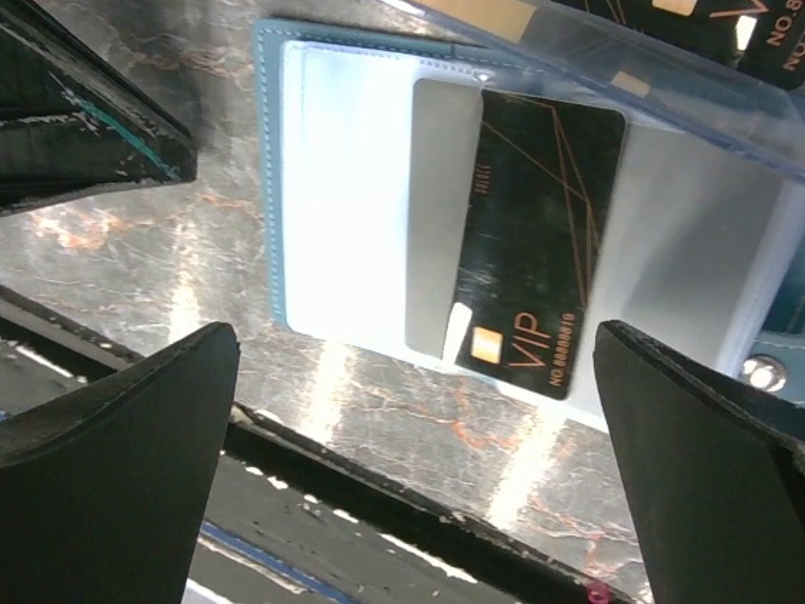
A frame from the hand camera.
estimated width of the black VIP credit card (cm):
3.6
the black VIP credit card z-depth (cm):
16.2
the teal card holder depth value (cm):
17.9
